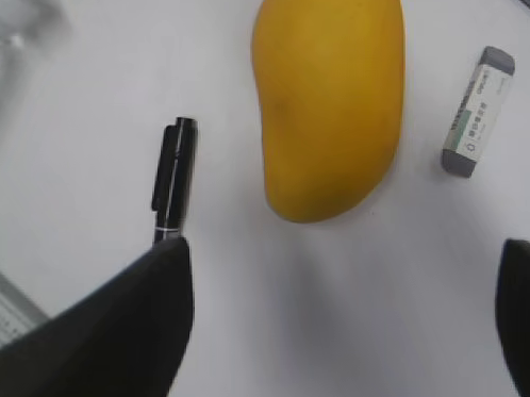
Q1. To grab the pen at x=176, y=160 from the side while staying clear of the eraser at x=493, y=76, approach from its left or right side, camera's view?
Options: right | left
A1. left

Q2. Which half of the photo should I crop off to remove the pen at x=176, y=160, left or right?
Options: right | left
A2. left

Q3. Taking min over x of the image's centre point and the eraser at x=493, y=76, which would be picked, the centre or the object?
Options: the object | the centre
A3. the centre

